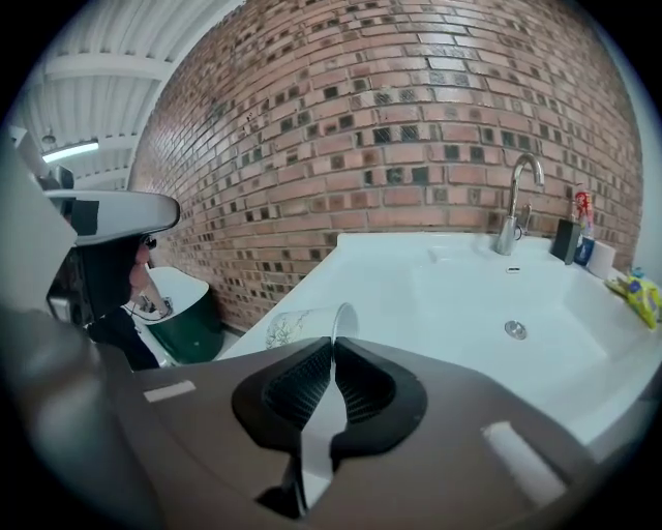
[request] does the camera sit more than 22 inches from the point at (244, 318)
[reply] yes
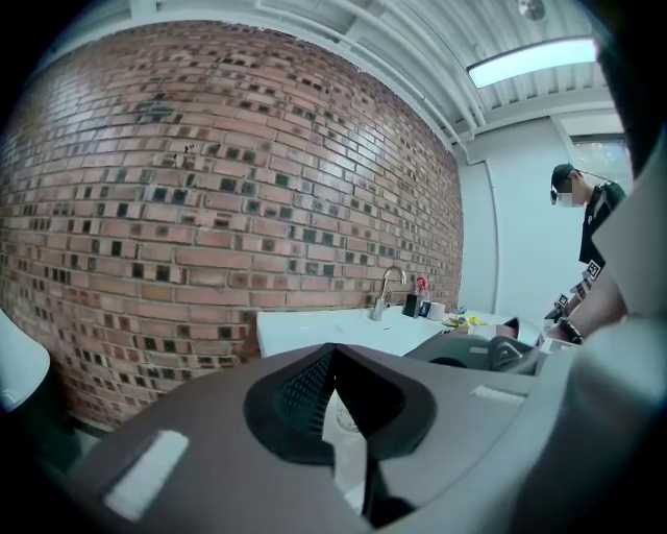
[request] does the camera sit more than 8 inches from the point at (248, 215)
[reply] yes
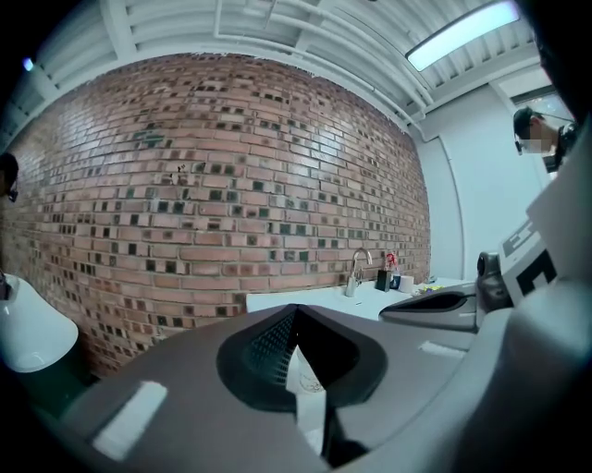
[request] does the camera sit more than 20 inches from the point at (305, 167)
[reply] yes
